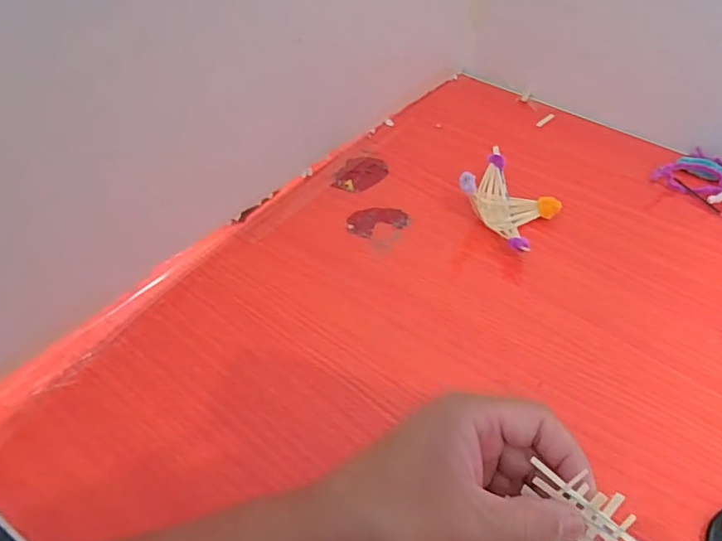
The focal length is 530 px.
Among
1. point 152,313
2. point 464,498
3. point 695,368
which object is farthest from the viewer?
point 152,313

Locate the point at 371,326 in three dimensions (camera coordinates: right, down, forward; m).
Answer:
(0.009, 0.042, 0.405)

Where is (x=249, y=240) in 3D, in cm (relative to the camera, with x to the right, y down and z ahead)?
(-9.3, -2.6, 47.4)

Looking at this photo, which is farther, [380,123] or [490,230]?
[380,123]

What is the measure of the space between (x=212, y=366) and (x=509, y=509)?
9.46 inches

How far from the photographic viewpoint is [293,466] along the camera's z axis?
0.35 m

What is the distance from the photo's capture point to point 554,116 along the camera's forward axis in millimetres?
584

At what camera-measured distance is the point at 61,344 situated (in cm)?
39.9

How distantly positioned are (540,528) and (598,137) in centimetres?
46.0

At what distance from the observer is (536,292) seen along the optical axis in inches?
16.52

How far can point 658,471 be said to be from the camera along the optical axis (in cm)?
31.9

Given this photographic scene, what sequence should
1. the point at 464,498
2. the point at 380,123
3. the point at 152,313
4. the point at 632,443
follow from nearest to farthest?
the point at 464,498, the point at 632,443, the point at 152,313, the point at 380,123

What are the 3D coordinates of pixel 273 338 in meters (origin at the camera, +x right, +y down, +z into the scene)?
(-0.062, 0.049, 0.407)

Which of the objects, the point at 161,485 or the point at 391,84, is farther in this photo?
the point at 391,84

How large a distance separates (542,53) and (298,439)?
0.51 metres

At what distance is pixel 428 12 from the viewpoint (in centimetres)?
57.2

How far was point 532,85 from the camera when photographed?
0.61m

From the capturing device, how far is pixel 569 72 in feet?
1.96

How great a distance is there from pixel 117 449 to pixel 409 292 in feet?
0.72

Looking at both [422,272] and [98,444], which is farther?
[422,272]

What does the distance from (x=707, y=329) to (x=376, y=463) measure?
1.011 feet

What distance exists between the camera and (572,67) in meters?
0.60

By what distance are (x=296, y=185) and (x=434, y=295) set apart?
7.11 inches
